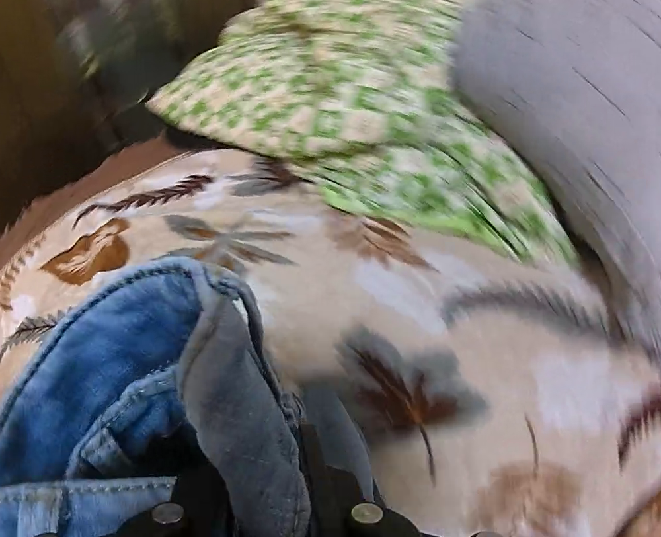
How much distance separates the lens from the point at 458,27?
0.472m

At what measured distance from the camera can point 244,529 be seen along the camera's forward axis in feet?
0.245

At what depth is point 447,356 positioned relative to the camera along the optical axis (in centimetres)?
35.1

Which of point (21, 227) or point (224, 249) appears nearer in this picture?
point (224, 249)

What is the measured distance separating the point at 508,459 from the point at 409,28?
0.520 m

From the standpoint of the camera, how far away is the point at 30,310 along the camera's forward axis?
0.410 meters

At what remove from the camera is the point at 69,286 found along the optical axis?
43.0 cm

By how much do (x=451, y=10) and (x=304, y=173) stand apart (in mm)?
335

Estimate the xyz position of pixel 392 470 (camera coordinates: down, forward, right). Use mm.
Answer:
(152, 283, 53)

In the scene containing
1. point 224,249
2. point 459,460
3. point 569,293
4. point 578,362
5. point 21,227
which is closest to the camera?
point 459,460

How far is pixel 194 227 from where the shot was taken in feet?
1.594

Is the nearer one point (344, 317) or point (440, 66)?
point (344, 317)

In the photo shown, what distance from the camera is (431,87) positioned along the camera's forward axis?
467 millimetres

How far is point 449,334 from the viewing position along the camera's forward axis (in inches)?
14.46

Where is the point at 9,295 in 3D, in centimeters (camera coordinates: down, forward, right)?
(2.3, 43.5, -44.1)

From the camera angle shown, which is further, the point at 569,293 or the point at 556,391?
the point at 569,293

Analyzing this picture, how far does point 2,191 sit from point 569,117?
1.162 metres

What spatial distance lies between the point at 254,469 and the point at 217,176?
1.765ft

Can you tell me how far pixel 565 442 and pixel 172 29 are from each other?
1205mm

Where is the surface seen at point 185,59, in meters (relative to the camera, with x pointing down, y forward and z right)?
(-0.618, 1.007, -0.383)

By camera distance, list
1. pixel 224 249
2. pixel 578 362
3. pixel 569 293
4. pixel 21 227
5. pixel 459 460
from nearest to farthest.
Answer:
pixel 459 460, pixel 578 362, pixel 569 293, pixel 224 249, pixel 21 227

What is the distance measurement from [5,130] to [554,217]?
3.648 feet

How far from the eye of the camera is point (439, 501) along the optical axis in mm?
263
